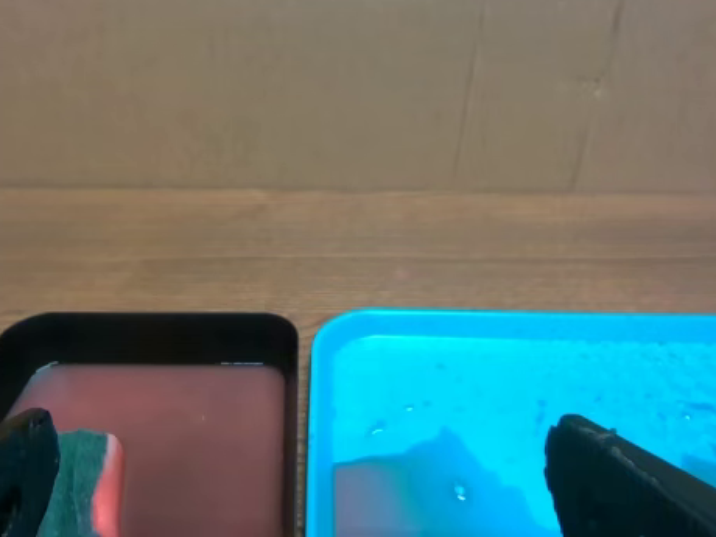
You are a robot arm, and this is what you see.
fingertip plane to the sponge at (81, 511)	82 mm
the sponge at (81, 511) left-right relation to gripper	Left
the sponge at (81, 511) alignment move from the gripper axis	Left 100 mm, down 130 mm
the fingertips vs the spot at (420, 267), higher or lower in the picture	Lower
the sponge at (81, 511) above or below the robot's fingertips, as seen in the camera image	Below
